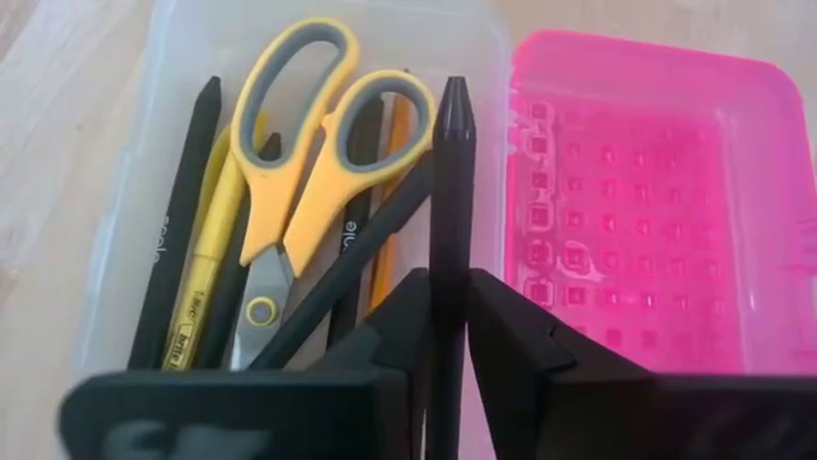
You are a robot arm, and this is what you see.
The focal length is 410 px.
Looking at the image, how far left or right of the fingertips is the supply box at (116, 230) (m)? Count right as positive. -0.126
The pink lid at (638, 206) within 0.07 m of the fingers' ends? no
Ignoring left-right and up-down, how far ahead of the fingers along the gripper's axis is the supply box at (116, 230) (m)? 0.055
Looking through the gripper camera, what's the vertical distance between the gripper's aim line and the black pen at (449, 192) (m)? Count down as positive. -0.032
